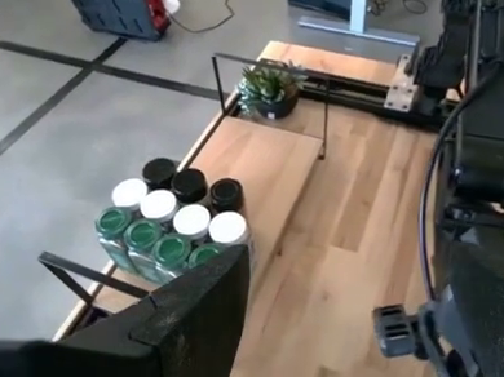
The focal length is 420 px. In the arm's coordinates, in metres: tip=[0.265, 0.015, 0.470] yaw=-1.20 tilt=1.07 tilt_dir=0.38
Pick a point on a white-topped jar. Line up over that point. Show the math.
White-topped jar: pixel (193, 217)
Going straight down, the gripper lands: below the image
Gap right in the image ~ -0.154 m
Gap up in the image ~ 0.258 m
Image right, in the arm's axes = (cos(yaw), sin(yaw)) = (cos(-1.20), sin(-1.20)) = (0.362, -0.932)
Image up, in the arm's axes = (-sin(yaw), cos(yaw)) = (0.932, 0.362)
Move = gap right * image right + gap up * image up = -0.154 * (0.362, -0.932) + 0.258 * (0.932, 0.362) = (0.185, 0.237) m
Goal = tip + move = (0.265, 0.015) + (0.185, 0.237) = (0.450, 0.252) m
Length of the move = sqrt(0.185**2 + 0.237**2) = 0.301 m
Lined up already (within 0.02 m)? 0.301 >= 0.02, so no
